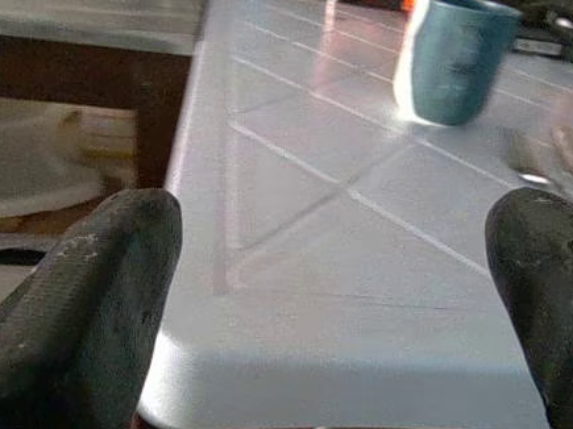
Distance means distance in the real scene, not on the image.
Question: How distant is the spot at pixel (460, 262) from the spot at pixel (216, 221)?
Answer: 12 centimeters.

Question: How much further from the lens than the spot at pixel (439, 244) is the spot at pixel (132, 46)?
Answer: 27 centimeters.

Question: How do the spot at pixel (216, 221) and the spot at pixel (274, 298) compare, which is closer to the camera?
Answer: The spot at pixel (274, 298).

